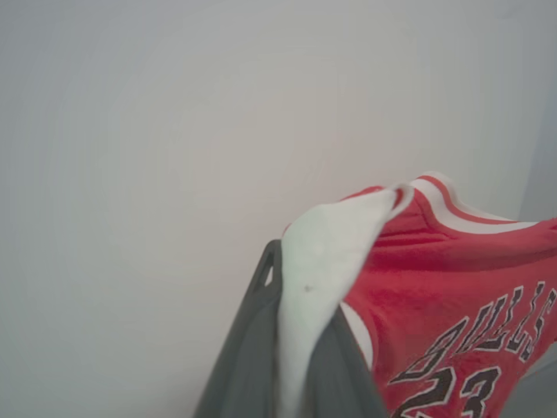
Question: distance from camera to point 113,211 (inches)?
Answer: 9.4

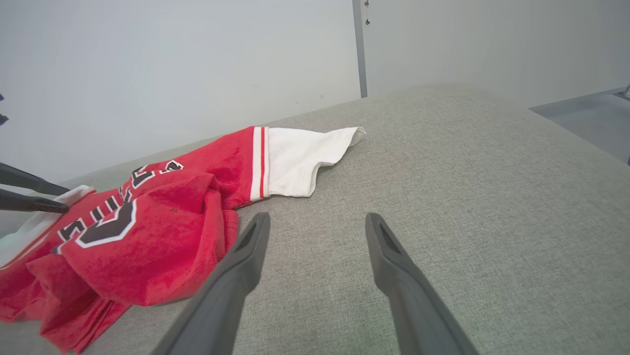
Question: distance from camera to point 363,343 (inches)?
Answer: 5.9

